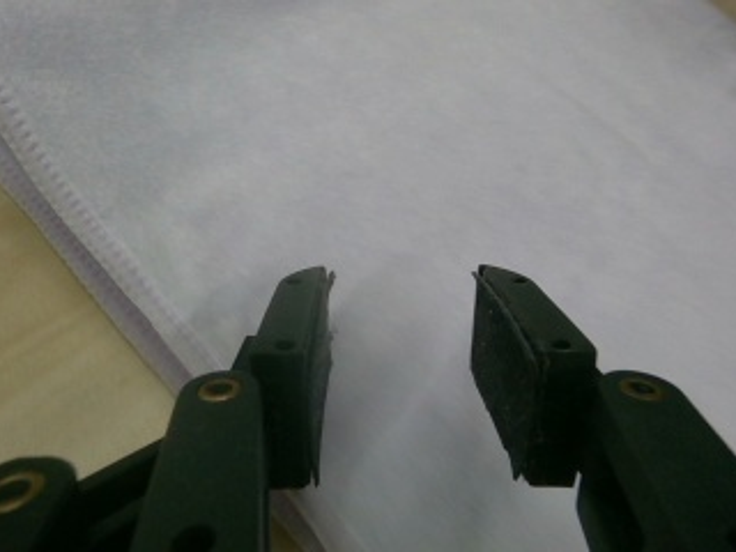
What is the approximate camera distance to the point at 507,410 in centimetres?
8.6

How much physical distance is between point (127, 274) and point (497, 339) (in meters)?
0.089

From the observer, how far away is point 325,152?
0.552 feet

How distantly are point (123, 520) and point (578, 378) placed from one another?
0.211ft

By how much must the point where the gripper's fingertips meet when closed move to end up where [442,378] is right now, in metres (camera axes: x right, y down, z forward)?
(0.012, 0.018, 0.014)

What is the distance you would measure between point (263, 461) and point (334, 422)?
56 mm

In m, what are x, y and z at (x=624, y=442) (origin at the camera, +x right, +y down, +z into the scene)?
(0.031, 0.020, 0.061)

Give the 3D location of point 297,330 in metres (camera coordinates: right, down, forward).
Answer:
(-0.011, 0.009, 0.079)

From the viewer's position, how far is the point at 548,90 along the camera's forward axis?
234mm

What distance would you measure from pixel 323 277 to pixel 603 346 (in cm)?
10.9

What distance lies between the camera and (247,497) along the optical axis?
5.1 cm

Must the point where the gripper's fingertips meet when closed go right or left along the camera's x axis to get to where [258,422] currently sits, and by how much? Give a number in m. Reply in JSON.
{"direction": "left", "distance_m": 0.020}

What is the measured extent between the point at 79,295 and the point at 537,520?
0.390 ft

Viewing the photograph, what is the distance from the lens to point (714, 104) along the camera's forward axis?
0.918 feet

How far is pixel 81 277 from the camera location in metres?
0.122

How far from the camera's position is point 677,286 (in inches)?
7.50

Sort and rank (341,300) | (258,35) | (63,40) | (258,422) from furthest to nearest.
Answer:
(258,35) > (63,40) > (341,300) > (258,422)

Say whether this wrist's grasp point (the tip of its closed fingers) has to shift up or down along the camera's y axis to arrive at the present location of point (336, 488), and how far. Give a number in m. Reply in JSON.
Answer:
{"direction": "down", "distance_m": 0.035}

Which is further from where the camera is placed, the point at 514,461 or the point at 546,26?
the point at 546,26

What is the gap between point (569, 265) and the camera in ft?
0.588

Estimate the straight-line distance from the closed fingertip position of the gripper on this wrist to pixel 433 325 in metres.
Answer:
0.029

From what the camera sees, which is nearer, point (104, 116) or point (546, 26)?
point (104, 116)

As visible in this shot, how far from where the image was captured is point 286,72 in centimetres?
18.2

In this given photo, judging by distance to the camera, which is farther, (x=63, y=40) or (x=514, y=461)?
(x=63, y=40)

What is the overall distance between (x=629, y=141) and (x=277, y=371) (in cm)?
22.3

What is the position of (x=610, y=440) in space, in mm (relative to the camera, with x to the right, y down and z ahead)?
(31, 21, 65)

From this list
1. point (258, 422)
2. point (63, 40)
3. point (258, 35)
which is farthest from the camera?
point (258, 35)
